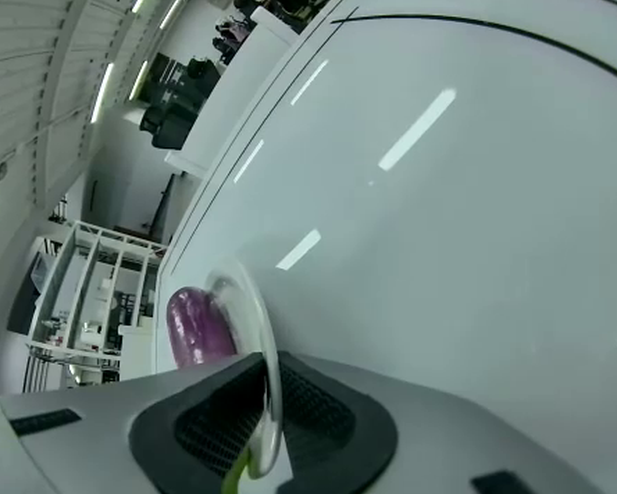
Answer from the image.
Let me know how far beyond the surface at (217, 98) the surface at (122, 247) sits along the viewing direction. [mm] ~2167 millimetres
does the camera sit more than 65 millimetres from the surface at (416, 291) yes
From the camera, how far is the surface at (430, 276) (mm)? ~81 millimetres
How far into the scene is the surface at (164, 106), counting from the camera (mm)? ~1184 millimetres
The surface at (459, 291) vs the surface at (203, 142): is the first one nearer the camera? yes
